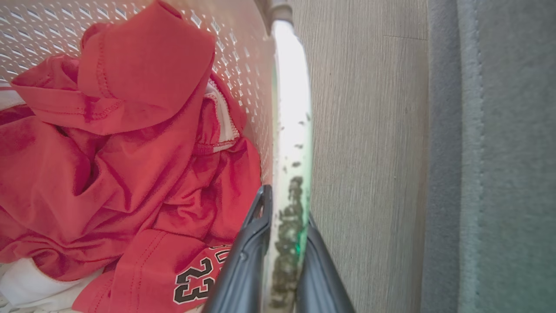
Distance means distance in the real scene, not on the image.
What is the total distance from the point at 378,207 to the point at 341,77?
0.135 meters

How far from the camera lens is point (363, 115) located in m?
0.213

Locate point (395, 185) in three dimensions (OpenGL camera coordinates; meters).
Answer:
(0.116, -0.030, -0.206)

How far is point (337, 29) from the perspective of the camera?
22.3 centimetres

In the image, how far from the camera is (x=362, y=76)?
0.216 m

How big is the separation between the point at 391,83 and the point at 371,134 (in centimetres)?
5.7

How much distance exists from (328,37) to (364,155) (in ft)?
0.423

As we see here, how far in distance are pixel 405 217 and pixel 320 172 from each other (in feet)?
0.302

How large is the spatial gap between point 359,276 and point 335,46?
0.755 feet

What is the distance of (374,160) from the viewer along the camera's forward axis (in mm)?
208

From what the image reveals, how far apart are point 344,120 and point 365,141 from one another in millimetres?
29

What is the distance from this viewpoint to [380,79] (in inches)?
8.45

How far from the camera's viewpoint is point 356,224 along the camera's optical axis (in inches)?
8.04

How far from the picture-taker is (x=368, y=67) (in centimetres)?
21.7

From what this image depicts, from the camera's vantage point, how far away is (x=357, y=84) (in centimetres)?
21.6

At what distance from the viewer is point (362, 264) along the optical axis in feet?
0.659

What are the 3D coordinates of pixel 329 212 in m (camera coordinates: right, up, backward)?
(0.052, -0.057, -0.207)

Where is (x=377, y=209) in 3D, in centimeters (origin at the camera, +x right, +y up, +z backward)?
(9.7, -5.3, -20.4)
